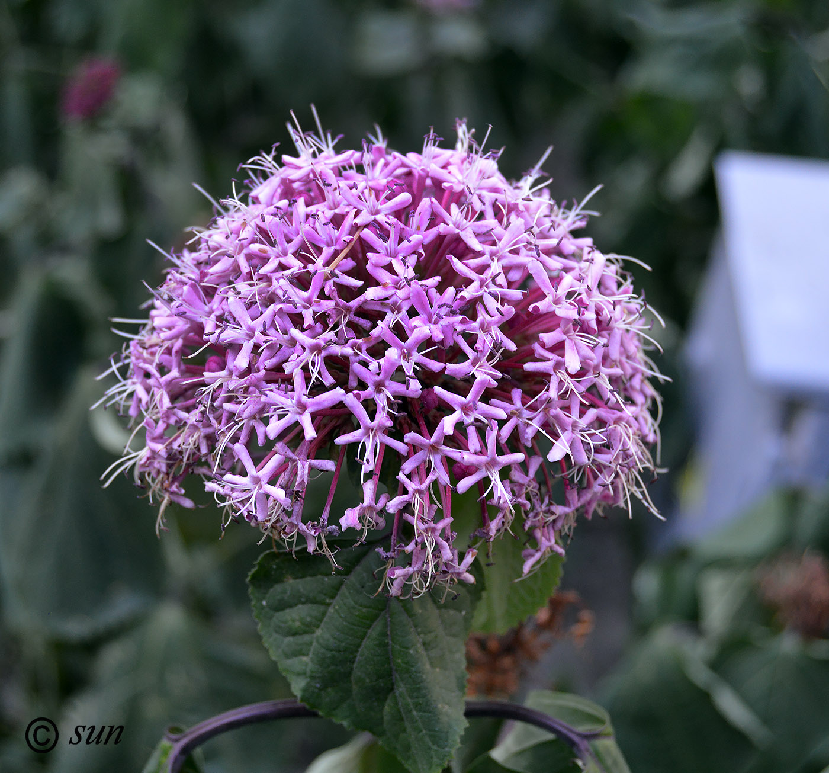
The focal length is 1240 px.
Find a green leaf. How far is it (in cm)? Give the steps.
Position in the image: (512, 587)
Opposite edges: (482, 632), (550, 555)
Size in the image = sqrt((550 - 482)^2 + (632 - 555)^2) = 103 px
Physical size: about 2.4 cm
Depth = focal length * physical size / size in the image = 1240 * 2.4 / 103 = 28.9 cm
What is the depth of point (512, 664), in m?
0.333
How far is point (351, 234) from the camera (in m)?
0.266
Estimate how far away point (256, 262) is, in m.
0.269
